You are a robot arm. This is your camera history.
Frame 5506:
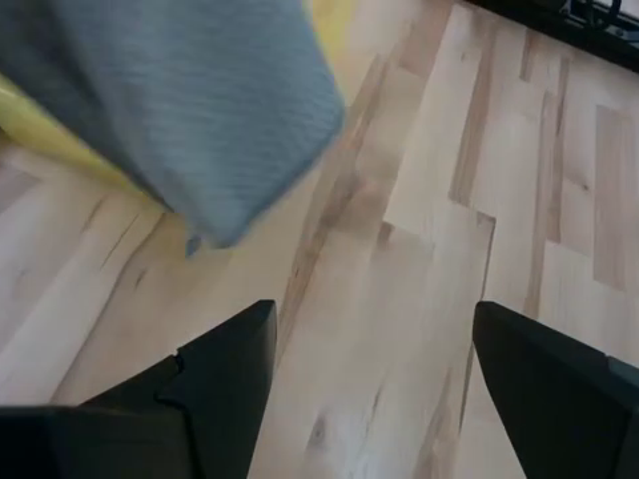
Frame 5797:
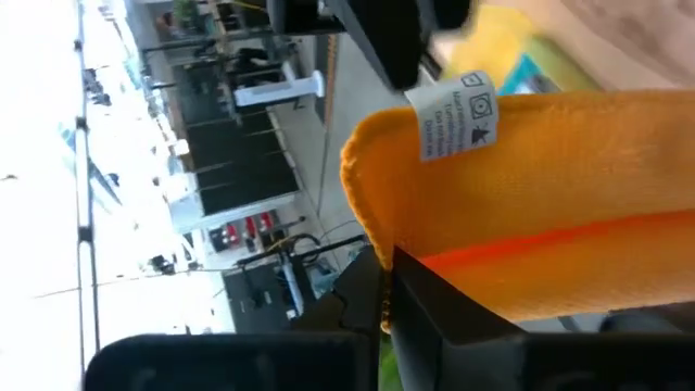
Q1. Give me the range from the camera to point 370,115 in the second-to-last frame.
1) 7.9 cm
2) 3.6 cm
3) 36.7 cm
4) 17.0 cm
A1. 3

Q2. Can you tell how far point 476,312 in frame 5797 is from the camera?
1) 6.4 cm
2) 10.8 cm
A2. 1

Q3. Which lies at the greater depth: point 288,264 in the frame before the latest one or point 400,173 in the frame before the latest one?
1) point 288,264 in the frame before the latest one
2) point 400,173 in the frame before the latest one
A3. 2

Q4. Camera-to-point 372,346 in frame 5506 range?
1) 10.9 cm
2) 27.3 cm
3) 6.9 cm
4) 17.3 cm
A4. 2

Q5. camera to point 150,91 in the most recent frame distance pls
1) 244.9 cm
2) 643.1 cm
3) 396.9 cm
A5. 3

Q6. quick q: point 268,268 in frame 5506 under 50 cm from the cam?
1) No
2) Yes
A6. 2

